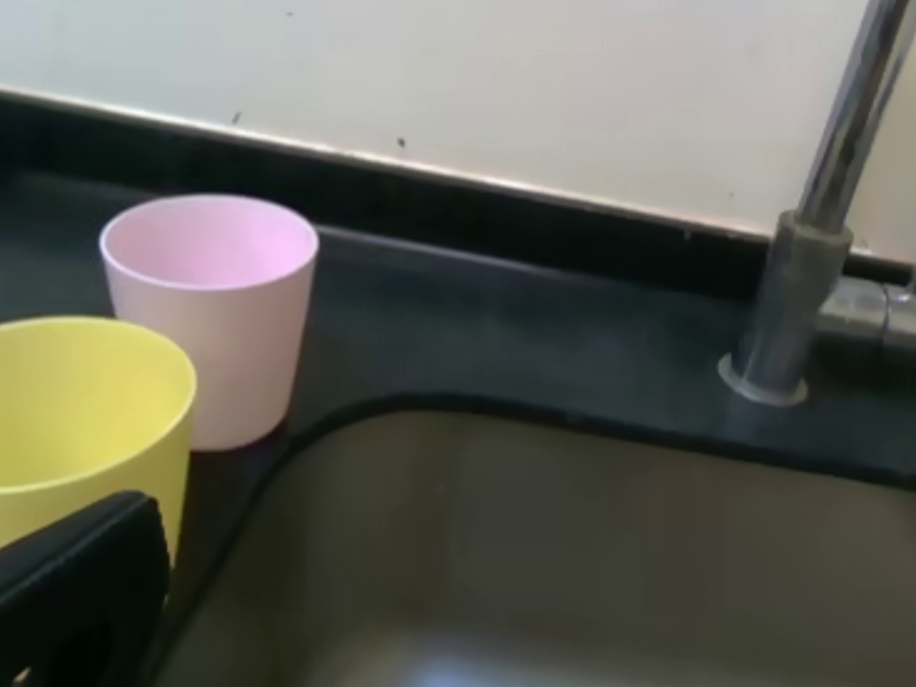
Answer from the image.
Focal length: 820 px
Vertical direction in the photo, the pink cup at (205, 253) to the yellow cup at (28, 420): down.
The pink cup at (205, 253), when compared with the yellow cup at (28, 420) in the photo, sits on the right.
